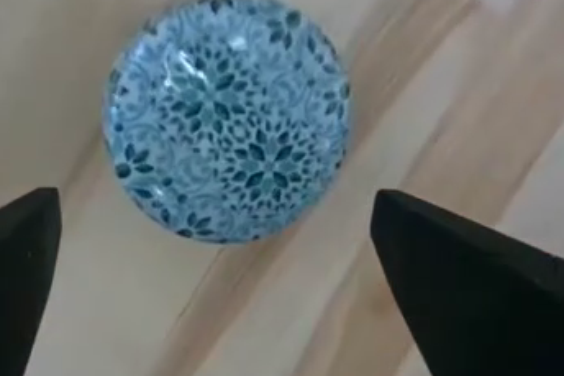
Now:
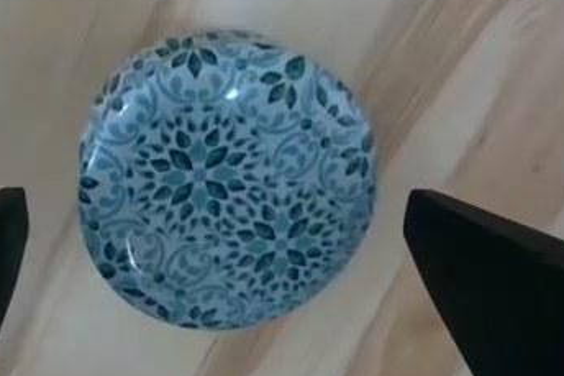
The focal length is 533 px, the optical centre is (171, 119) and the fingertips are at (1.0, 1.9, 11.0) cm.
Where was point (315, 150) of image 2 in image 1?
[303, 88]
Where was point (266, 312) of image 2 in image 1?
[251, 229]
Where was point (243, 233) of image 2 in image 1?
[239, 152]
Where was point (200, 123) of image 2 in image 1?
[215, 52]
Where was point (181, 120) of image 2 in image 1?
[200, 48]
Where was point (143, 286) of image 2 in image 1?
[152, 188]
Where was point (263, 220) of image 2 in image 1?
[256, 143]
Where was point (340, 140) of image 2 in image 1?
[323, 83]
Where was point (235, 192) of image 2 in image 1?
[236, 115]
